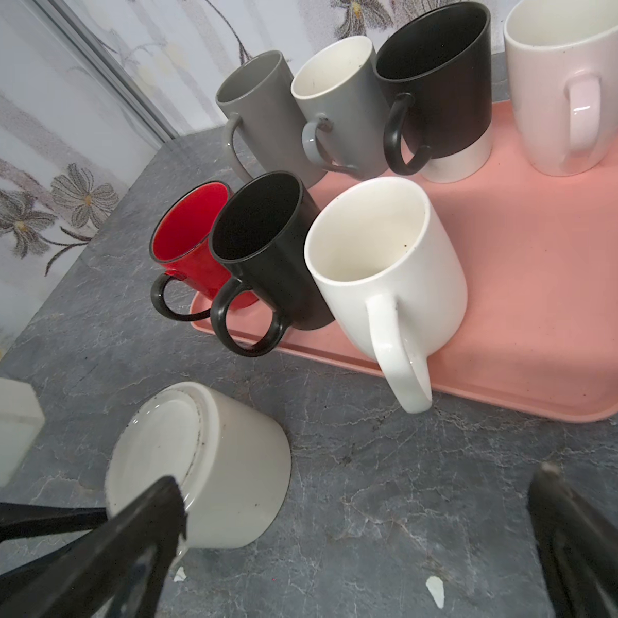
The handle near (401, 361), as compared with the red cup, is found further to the right in the image.
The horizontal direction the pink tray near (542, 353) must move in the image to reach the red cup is left.
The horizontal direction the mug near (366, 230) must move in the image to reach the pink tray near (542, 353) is right.
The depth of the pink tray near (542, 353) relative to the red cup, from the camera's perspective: closer.
